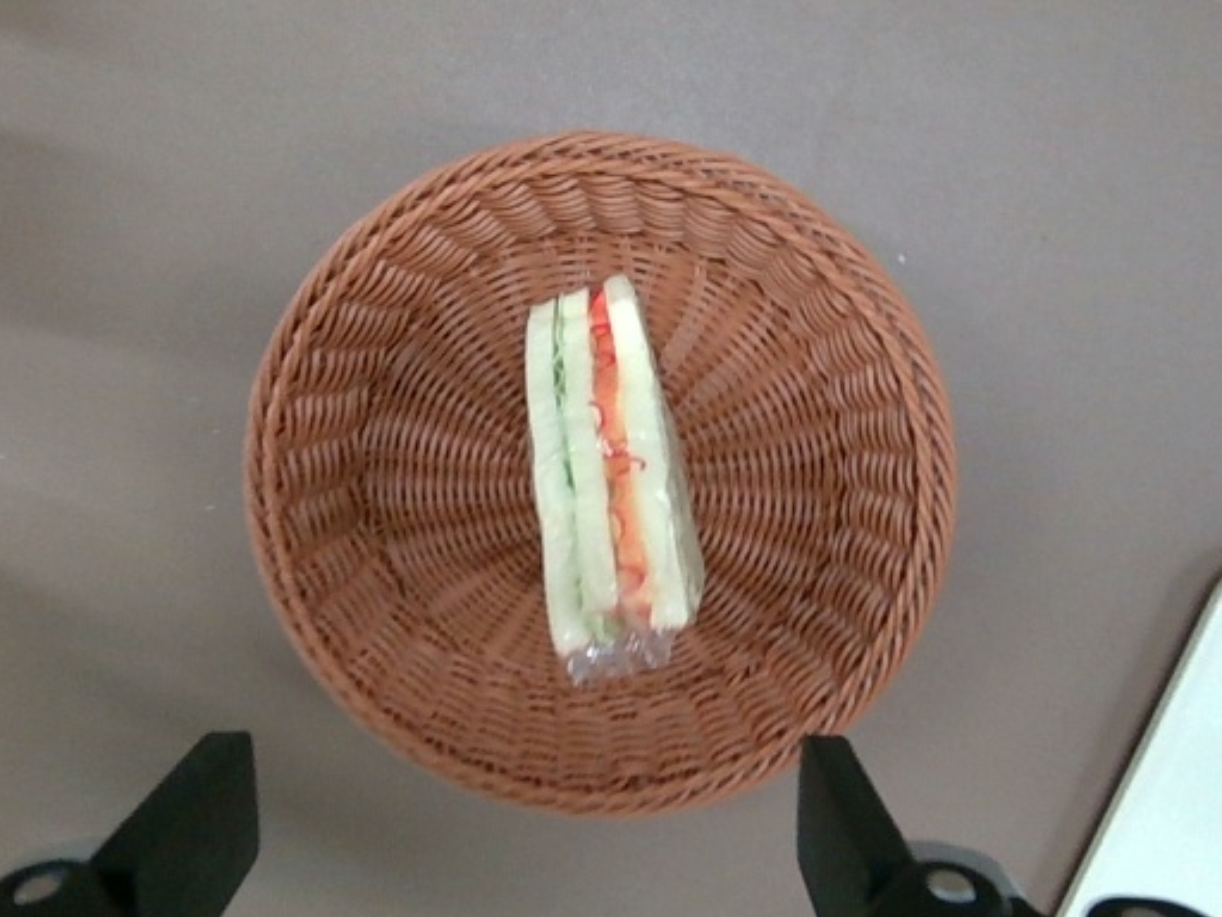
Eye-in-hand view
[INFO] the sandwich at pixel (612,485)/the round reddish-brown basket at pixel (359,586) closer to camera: The sandwich.
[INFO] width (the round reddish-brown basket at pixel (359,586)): 28.9 cm.
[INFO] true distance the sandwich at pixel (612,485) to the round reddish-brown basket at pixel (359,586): 15.7 cm.
